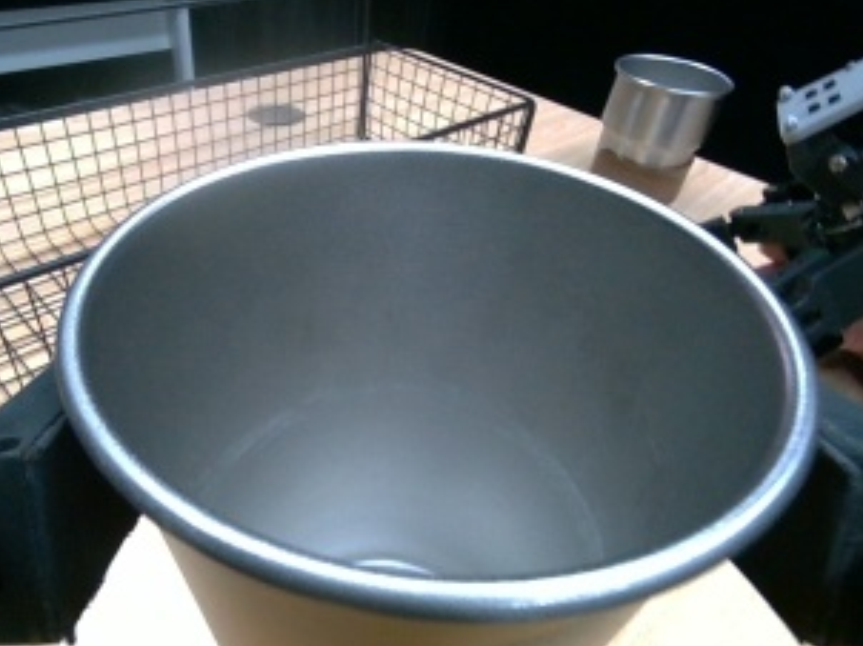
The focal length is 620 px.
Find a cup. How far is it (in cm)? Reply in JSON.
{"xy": [424, 410], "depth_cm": 12.9}
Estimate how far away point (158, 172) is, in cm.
43.6
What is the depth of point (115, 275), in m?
0.07
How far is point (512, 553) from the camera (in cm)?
12.3
